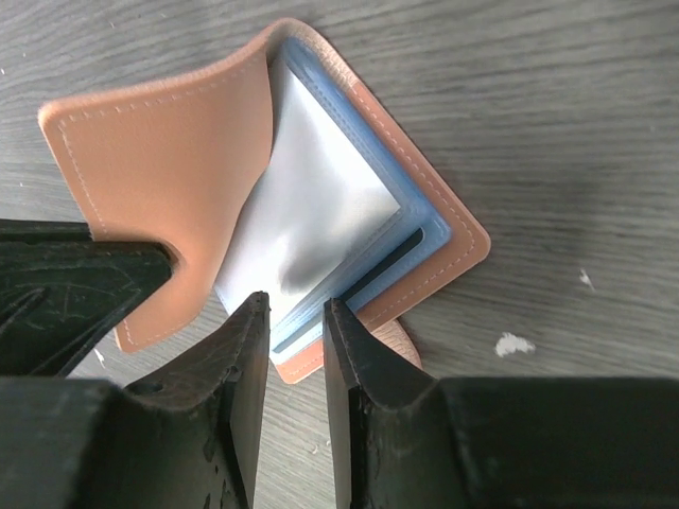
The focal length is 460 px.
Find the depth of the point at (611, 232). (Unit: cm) ~10.6 cm
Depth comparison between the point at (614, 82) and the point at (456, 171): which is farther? the point at (456, 171)
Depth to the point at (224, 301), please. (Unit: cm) ~18.1 cm
